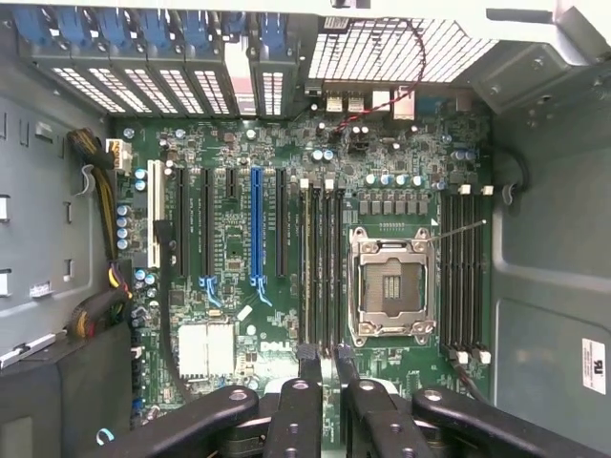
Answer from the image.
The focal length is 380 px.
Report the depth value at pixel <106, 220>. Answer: Roughly 29.7 cm from the viewpoint.
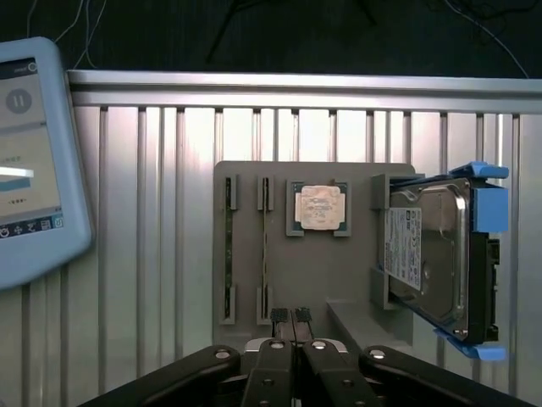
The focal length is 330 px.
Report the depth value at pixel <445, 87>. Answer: Roughly 35.4 cm from the viewpoint.
